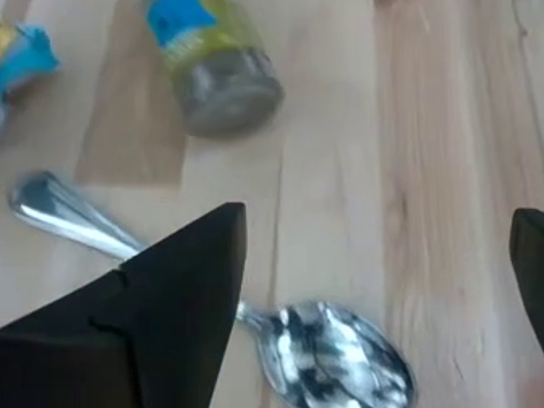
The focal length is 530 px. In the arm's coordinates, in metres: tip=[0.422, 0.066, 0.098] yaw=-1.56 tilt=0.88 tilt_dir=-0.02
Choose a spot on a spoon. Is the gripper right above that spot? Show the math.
Spoon: at (337, 371)
Where the gripper would land: (351, 317)
Error right in the picture ≈ -0.005 m
Error up in the picture ≈ -0.019 m
Picture right, in the arm's axes = (cos(yaw), sin(yaw)) = (cos(-1.56), sin(-1.56)) = (0.011, -1.000)
Picture up, in the arm's axes = (-sin(yaw), cos(yaw)) = (1.000, 0.011)
Move = error right × picture right + error up × picture up = -0.005 × (0.011, -1.000) + (-0.019) × (1.000, 0.011) = (-0.019, 0.005) m
Goal = tip + move = (0.422, 0.066) + (-0.019, 0.005) = (0.403, 0.071) m
Length of the move = √((-0.019)² + 0.005²) = 0.01965 m
Lined up (within 0.02 m)? 0.01965 < 0.02, so yes
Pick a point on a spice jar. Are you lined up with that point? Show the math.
Spice jar: at (229, 93)
Where the gripper would land: (351, 317)
Error right in the picture ≈ -0.049 m
Error up in the picture ≈ 0.079 m
Picture right, in the arm's axes = (cos(yaw), sin(yaw)) = (cos(-1.56), sin(-1.56)) = (0.011, -1.000)
Picture up, in the arm's axes = (-sin(yaw), cos(yaw)) = (1.000, 0.011)
Move = error right × picture right + error up × picture up = -0.049 × (0.011, -1.000) + 0.079 × (1.000, 0.011) = (0.078, 0.050) m
Goal = tip + move = (0.422, 0.066) + (0.078, 0.050) = (0.500, 0.116) m
Length of the move = √(0.078² + 0.050²) = 0.093 m
Lined up (within 0.02 m)? 0.093 ≥ 0.02, so no
